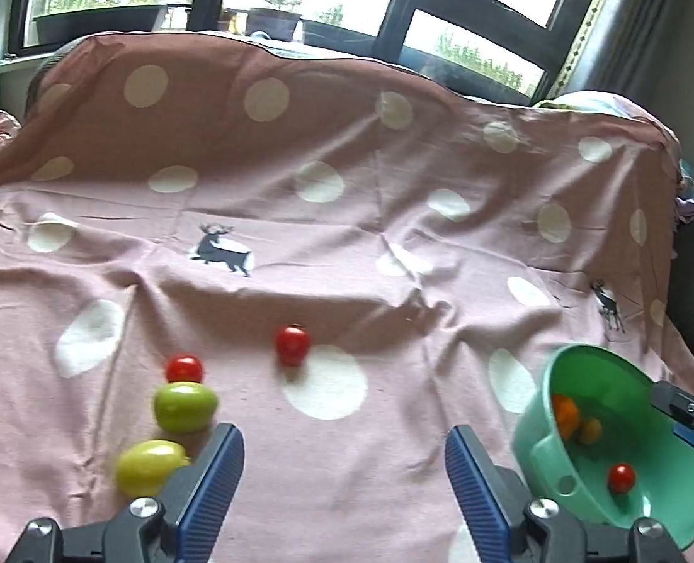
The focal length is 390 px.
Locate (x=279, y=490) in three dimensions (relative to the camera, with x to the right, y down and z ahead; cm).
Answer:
(-4.2, 12.7, 20.9)

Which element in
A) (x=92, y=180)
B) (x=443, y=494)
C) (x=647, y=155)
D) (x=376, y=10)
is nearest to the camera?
(x=443, y=494)

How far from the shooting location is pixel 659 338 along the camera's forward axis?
53.0 cm

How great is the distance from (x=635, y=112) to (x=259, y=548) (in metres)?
0.936

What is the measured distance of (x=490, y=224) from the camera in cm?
56.8

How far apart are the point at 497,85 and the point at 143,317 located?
146.8 cm

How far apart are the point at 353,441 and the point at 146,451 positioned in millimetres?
139

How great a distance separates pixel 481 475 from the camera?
8.2 centimetres

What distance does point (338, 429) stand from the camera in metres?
0.256

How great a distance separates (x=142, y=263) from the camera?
0.290 meters

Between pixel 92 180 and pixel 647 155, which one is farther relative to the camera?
pixel 647 155

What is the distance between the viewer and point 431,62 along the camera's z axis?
46.85 inches

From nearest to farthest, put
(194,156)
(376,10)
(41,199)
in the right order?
(41,199), (194,156), (376,10)

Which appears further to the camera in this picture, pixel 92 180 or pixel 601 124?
pixel 601 124

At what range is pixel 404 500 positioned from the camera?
221mm

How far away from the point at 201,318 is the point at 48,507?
0.181 m

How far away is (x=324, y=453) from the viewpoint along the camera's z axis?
0.781 ft

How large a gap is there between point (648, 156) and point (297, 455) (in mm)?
772

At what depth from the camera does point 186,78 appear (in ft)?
1.565

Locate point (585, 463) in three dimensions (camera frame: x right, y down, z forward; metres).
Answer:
(0.220, 0.158, 0.275)

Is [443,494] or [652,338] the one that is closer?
[443,494]

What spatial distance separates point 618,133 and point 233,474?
2.658ft

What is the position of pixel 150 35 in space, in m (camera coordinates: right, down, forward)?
(-0.297, -0.393, 0.451)
